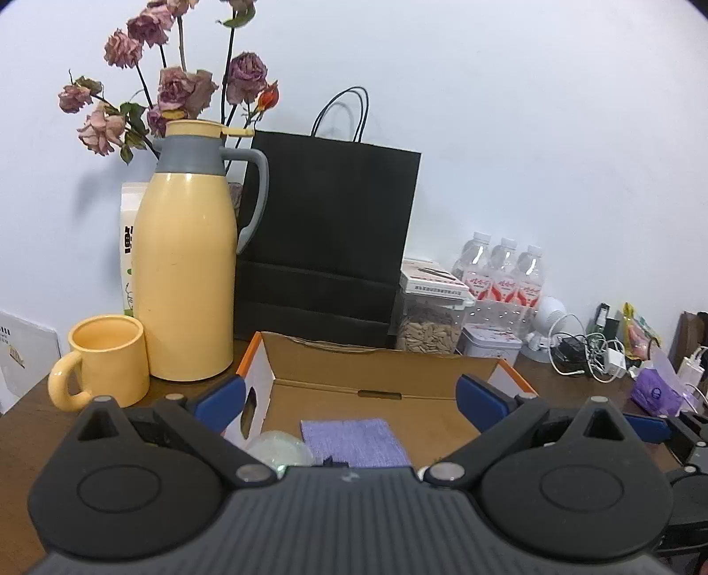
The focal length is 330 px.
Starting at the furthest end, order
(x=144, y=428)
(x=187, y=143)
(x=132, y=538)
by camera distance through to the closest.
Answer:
(x=187, y=143), (x=144, y=428), (x=132, y=538)

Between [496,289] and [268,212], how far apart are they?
425 mm

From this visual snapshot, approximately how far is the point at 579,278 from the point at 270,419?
27.88 inches

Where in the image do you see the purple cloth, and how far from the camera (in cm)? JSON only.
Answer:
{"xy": [352, 442], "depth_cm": 31.4}

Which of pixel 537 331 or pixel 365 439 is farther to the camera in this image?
pixel 537 331

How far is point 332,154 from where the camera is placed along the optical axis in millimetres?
449

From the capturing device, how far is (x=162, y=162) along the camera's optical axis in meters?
0.312

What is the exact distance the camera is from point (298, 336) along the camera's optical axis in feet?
1.684

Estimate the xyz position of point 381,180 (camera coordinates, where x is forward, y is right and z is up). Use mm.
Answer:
(453, 41, 164)

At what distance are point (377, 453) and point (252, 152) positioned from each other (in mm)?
356

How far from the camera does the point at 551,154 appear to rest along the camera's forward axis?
55.2 centimetres

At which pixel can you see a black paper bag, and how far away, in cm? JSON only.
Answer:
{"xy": [328, 239], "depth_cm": 48.0}

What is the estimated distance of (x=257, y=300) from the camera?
498 mm

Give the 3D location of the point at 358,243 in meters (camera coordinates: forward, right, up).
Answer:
(0.480, 0.009, 0.076)

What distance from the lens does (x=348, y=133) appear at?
0.533 meters

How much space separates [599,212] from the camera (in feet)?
1.939

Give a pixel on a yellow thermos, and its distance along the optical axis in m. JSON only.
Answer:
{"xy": [186, 274], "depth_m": 0.334}

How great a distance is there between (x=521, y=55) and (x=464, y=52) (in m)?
0.137

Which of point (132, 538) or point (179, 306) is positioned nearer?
point (132, 538)

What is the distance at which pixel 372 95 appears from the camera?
513mm
